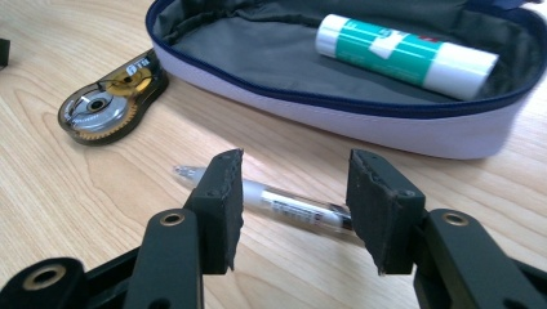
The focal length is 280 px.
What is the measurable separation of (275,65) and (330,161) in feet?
0.263

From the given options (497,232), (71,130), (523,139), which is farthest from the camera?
(71,130)

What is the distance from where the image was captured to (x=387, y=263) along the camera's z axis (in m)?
0.076

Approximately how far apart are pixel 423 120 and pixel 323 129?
0.049 metres

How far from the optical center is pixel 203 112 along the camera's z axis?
0.601 ft

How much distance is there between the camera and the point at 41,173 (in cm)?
16.8

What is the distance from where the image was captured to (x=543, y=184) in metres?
0.131

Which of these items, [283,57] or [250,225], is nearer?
[250,225]

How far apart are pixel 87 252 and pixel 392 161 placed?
0.525 ft

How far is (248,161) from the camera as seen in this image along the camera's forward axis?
0.513 ft

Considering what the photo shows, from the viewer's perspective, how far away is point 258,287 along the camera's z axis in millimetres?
118

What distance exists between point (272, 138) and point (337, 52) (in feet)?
0.234

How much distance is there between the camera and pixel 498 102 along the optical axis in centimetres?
11.0

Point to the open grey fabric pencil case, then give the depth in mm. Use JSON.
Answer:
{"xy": [387, 121], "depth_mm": 123}

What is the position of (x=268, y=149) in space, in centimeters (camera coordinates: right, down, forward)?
(-0.2, -0.3, 16.0)

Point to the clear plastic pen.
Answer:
[284,206]

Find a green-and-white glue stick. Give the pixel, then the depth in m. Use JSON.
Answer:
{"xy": [407, 57], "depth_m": 0.155}

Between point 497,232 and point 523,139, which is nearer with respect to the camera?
point 497,232

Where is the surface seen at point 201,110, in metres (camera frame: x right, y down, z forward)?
(-0.046, -0.030, 0.185)

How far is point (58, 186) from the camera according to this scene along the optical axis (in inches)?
6.33
